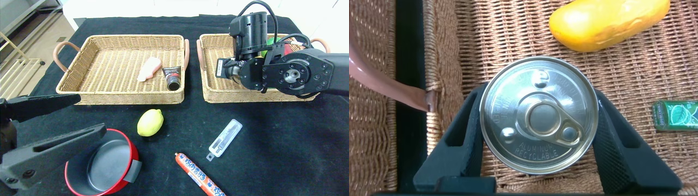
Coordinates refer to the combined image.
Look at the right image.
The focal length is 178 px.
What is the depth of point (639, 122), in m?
0.194
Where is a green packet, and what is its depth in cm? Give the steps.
Pixel: (675, 115)
Edge pixels: (675, 101), (675, 130)
Apparent span = 130 − 101 = 29 px
True span ≈ 3.0 cm
Depth = focal length × true span / apparent span = 178 × 3.0 / 29 = 18.4 cm
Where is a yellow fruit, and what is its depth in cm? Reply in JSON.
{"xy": [608, 22], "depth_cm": 16.1}
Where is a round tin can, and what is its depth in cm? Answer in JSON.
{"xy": [539, 122], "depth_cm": 10.0}
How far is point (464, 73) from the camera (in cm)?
20.4
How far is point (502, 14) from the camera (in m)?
0.217
